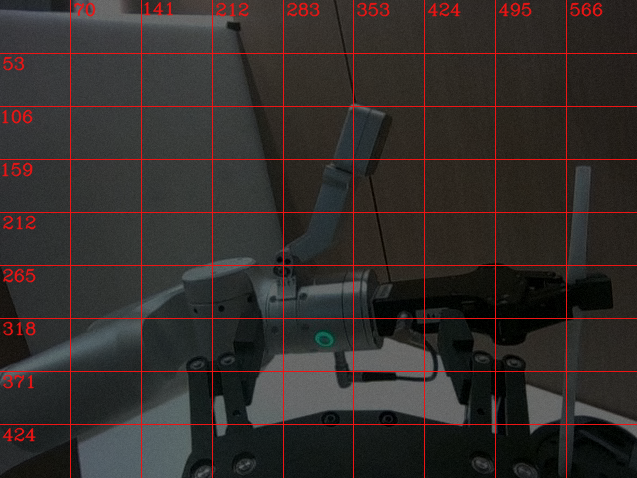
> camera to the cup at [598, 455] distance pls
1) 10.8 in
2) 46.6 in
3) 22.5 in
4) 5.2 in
1) 10.8 in
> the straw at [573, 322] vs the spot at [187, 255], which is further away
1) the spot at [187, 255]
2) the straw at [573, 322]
1) the spot at [187, 255]
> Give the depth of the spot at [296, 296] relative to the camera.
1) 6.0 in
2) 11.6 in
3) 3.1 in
2) 11.6 in
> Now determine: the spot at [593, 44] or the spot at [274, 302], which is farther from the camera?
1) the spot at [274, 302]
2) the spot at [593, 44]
2) the spot at [593, 44]
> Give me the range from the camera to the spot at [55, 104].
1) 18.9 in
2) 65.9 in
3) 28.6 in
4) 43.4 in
3) 28.6 in
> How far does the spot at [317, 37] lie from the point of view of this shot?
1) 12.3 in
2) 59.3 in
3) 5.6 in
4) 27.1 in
4) 27.1 in
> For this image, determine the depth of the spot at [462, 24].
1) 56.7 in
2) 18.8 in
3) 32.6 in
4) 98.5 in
2) 18.8 in
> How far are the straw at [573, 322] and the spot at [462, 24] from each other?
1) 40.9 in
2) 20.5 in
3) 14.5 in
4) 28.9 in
3) 14.5 in
